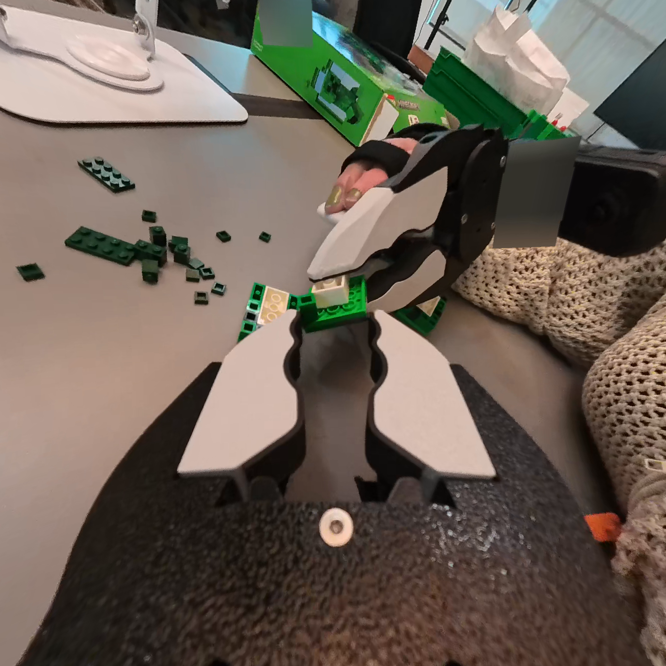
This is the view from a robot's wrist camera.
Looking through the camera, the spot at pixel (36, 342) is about 0.13 metres away.
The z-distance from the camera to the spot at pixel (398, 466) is 0.07 metres.
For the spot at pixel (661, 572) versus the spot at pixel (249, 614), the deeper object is the spot at pixel (661, 572).
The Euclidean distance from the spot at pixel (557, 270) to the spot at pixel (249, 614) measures 0.37 metres.
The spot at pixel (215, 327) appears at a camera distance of 0.17 metres.
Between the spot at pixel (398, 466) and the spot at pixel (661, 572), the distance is 0.21 metres.
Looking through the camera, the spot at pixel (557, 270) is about 0.30 metres away.
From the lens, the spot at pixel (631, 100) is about 1.86 metres away.
